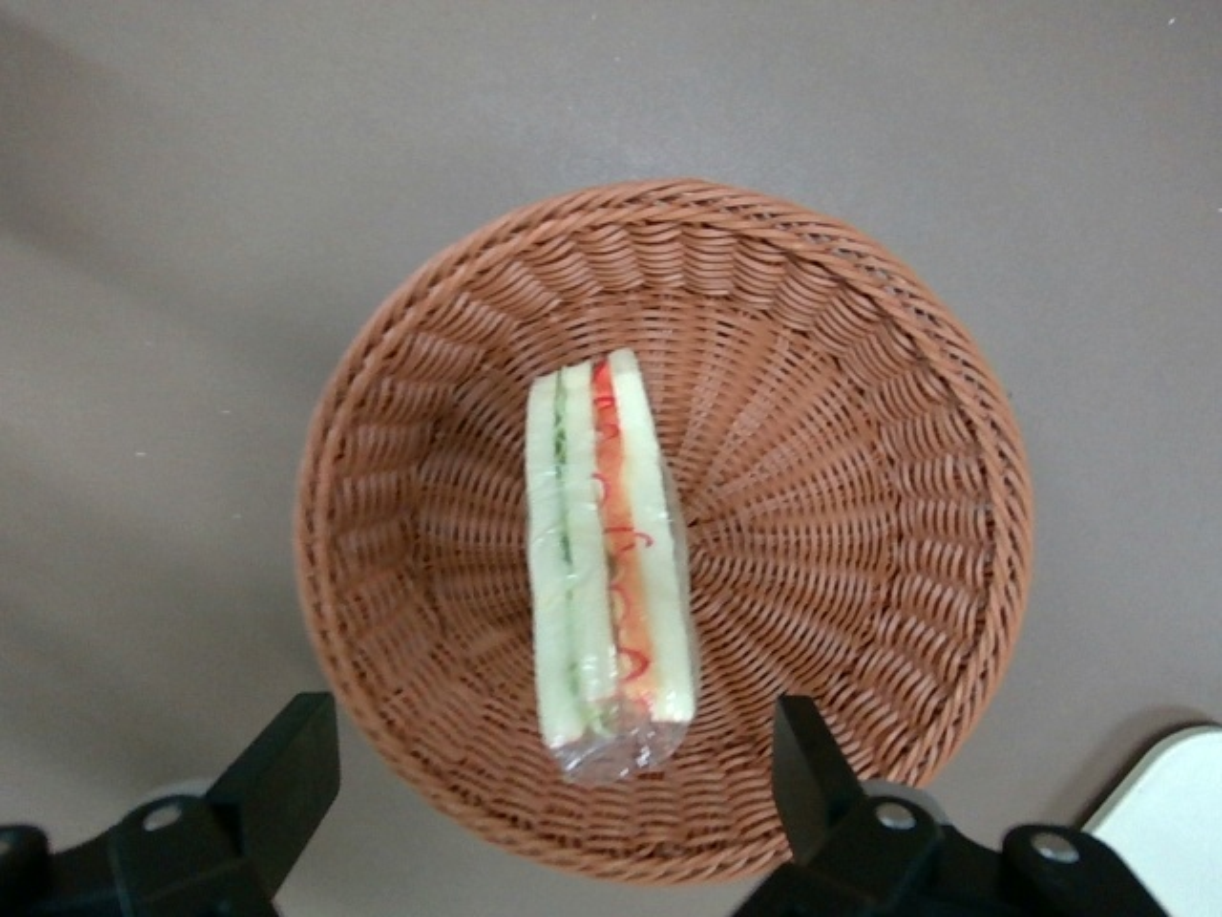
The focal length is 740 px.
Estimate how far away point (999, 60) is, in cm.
30.5
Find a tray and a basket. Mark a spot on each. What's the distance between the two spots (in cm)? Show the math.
Tray: pixel (1169, 828), depth ~ 36.8 cm
Basket: pixel (858, 480), depth ~ 32.5 cm
Difference across the image ~ 24.3 cm
Depth difference = 36.8 - 32.5 = 4.3 cm
Straight-line distance = sqrt(difference across the image**2 + depth difference**2) = sqrt(24.3**2 + 4.3**2) = 24.7 cm
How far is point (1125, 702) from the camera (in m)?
0.36
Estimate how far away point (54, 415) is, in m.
0.35
